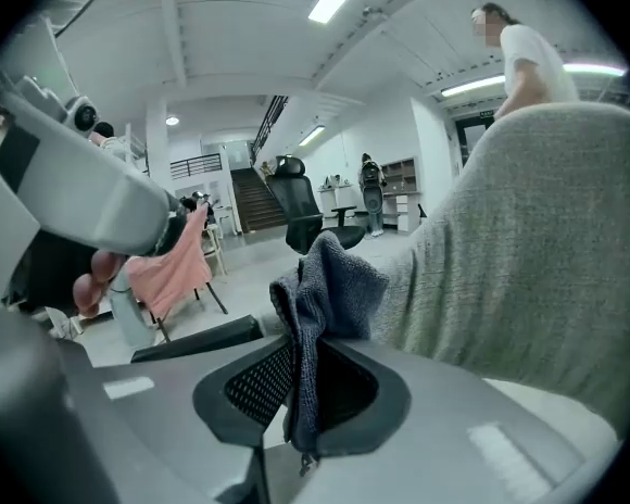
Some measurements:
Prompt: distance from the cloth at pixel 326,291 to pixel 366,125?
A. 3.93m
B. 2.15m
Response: A. 3.93m

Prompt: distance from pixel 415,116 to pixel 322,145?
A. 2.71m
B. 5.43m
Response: A. 2.71m

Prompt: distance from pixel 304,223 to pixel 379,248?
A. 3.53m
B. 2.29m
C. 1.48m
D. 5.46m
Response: C. 1.48m

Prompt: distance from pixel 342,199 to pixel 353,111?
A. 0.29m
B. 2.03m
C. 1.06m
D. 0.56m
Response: B. 2.03m

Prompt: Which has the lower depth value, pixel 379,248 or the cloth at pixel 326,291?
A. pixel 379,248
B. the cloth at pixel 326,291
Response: B. the cloth at pixel 326,291

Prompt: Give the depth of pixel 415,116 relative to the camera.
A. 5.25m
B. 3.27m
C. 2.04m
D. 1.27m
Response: C. 2.04m

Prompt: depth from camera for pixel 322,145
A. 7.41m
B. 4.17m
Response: B. 4.17m

